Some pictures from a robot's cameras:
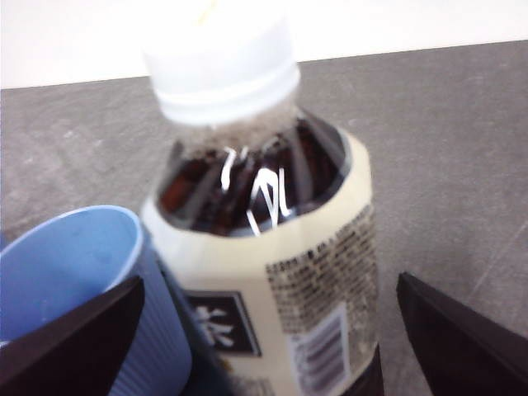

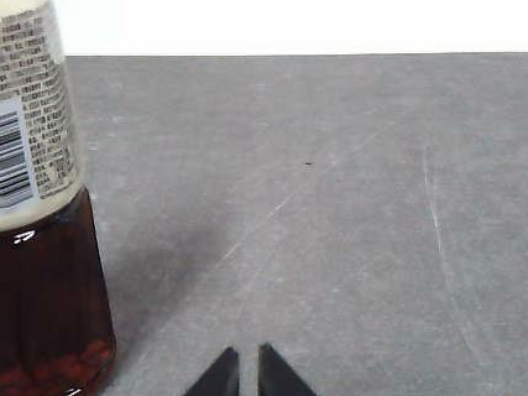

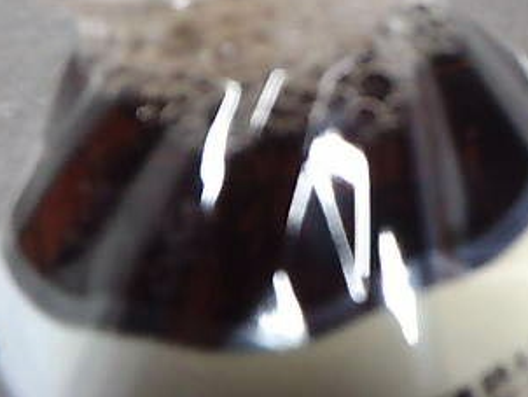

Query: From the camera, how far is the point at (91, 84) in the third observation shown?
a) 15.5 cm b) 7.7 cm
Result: b
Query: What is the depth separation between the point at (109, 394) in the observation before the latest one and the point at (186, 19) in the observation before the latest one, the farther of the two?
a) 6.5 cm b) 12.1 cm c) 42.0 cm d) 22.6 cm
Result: c
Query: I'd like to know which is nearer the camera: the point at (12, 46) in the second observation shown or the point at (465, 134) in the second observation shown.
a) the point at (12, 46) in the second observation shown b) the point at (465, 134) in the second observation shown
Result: a
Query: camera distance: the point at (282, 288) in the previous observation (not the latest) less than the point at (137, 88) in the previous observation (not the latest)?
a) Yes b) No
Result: a
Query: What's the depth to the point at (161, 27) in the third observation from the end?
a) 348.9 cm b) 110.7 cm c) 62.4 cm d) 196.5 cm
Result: c
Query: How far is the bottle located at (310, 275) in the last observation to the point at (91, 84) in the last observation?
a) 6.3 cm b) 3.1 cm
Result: b
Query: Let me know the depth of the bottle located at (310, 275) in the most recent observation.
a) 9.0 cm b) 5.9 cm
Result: b
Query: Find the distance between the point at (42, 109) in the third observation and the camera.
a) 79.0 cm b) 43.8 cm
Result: b
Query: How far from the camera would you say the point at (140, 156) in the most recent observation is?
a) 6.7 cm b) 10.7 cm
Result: a
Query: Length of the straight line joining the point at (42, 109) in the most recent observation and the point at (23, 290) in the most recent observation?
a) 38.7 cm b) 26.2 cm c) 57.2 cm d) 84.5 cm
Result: a
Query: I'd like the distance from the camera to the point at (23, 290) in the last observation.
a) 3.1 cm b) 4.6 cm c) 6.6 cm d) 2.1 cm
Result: c
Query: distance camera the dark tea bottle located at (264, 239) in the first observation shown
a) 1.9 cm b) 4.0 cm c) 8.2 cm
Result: c
